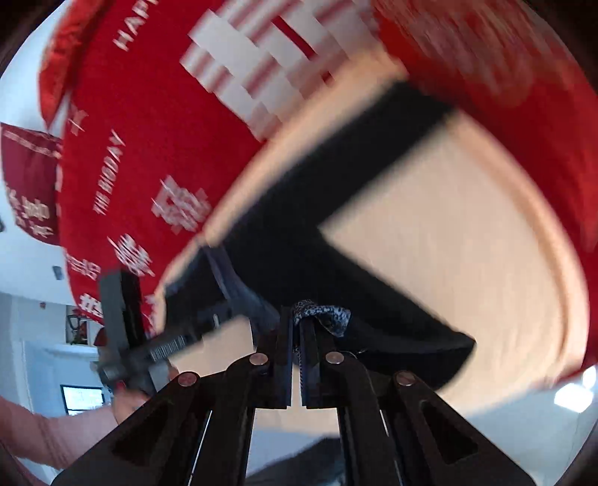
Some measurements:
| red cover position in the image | x=150, y=150 |
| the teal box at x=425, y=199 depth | No teal box in this image. |
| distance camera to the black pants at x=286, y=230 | 335 mm. |
